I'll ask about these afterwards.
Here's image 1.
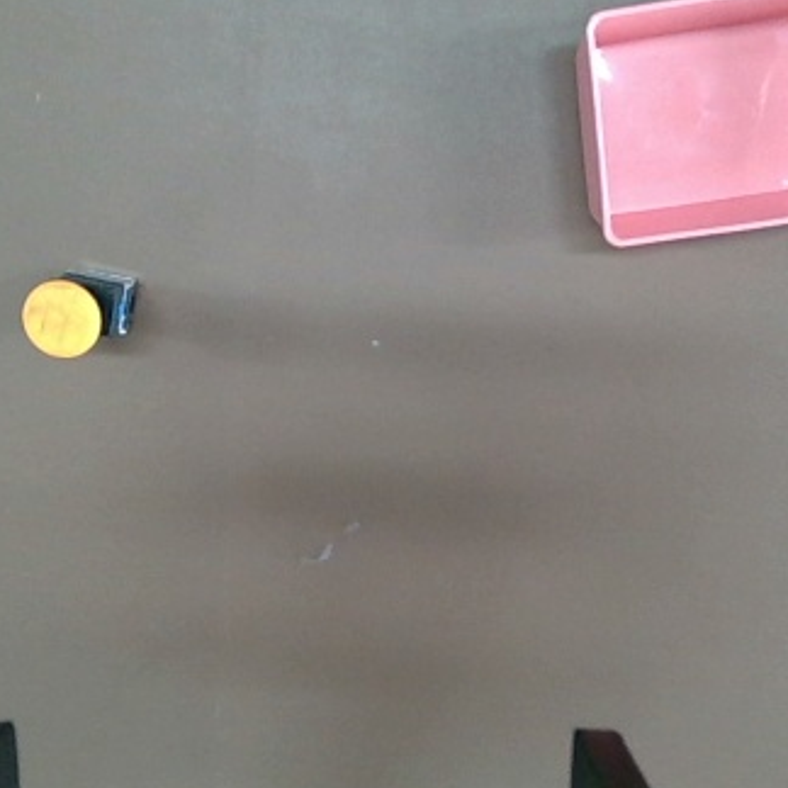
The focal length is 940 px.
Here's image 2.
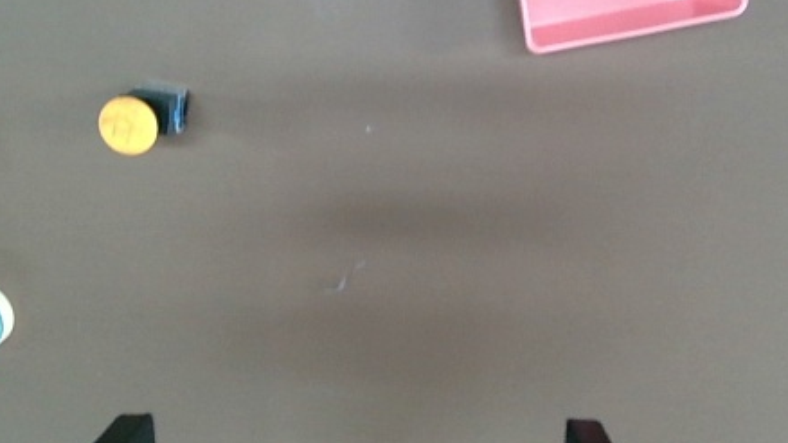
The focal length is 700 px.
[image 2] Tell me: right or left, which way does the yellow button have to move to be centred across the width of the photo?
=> right
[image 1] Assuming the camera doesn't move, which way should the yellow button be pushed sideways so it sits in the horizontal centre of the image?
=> right
